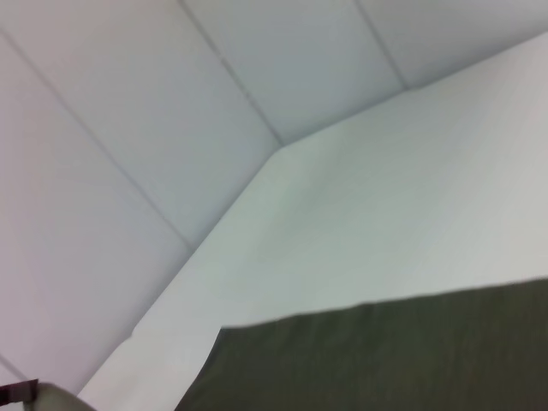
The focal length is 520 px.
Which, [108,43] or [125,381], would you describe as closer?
[125,381]

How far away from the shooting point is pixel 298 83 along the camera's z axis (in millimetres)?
1174

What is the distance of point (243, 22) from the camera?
44.90 inches

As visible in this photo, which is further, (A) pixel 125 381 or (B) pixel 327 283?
(A) pixel 125 381

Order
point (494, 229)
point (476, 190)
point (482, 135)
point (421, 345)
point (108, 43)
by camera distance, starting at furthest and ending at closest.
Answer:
point (108, 43), point (482, 135), point (476, 190), point (494, 229), point (421, 345)

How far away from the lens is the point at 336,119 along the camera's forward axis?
1.19 metres

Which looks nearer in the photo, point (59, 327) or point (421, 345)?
point (421, 345)

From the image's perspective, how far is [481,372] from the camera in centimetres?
40.8

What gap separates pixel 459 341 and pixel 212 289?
0.51 metres

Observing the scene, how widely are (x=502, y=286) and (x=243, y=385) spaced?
0.30 metres

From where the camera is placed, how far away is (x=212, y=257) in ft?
3.29

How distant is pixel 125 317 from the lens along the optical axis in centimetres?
99.3

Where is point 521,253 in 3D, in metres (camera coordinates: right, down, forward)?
(0.225, 0.043, 0.484)

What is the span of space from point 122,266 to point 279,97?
529 millimetres

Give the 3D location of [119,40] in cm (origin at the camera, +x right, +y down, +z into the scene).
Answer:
(-32.8, -34.3, 107.8)

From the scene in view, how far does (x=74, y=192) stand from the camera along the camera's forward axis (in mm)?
968

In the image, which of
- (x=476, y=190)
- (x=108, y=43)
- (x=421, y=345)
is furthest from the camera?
(x=108, y=43)

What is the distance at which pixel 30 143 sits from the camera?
3.049ft

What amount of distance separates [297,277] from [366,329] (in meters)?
0.20

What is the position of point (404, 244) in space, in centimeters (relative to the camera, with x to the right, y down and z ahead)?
(15.0, 4.5, 62.1)

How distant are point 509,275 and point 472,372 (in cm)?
10.7

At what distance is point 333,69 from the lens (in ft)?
3.62

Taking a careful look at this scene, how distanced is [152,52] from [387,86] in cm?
50.4
